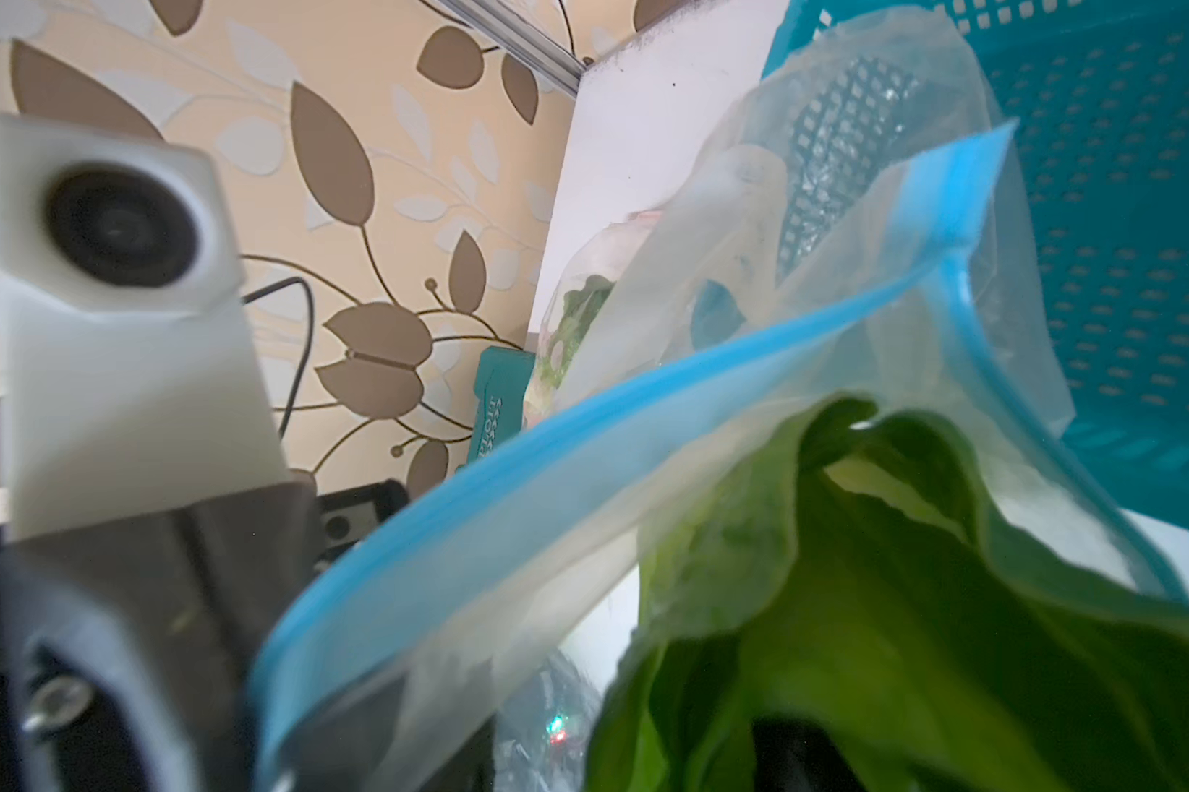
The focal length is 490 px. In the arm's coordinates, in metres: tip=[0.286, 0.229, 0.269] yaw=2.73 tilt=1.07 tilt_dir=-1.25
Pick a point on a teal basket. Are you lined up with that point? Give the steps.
Teal basket: at (1149, 92)
Where the gripper would land if lowered vertically: (1002, 614)
Offset right in the image ≈ 0.098 m
Offset up in the image ≈ 0.238 m
Image right, in the arm's axes = (cos(yaw), sin(yaw)) = (cos(2.73), sin(2.73)) = (-0.916, 0.400)
Image up, in the arm's axes = (-sin(yaw), cos(yaw)) = (-0.400, -0.916)
Move = offset right × image right + offset up × image up = 0.098 × (-0.916, 0.400) + 0.238 × (-0.400, -0.916) = (-0.185, -0.179) m
Goal = tip + move = (0.286, 0.229) + (-0.185, -0.179) = (0.101, 0.050) m
Length of the move = √((-0.185)² + (-0.179)²) = 0.257 m
Lined up (within 0.02 m)? 0.257 ≥ 0.02, so no
